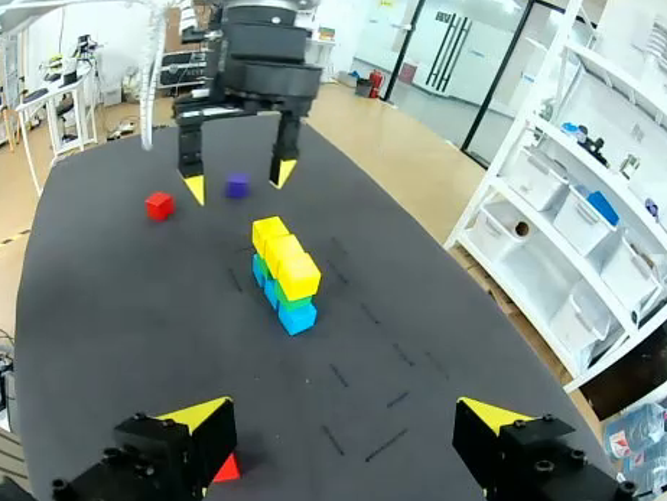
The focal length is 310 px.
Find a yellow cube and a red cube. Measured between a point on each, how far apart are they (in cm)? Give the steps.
Yellow cube: at (299, 276), depth ≈ 27.6 cm
Red cube: at (159, 204), depth ≈ 36.5 cm
Gap across the image ≈ 26.1 cm
Depth gap = 36.5 - 27.6 = 8.9 cm
Straight-line distance = sqrt(gap across the image^2 + depth gap^2) = sqrt(26.1^2 + 8.9^2) = 27.6 cm
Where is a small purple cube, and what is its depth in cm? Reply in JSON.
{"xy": [238, 182], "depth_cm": 43.9}
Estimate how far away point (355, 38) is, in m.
3.35
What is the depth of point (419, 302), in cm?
42.2
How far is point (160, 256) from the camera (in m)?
0.35
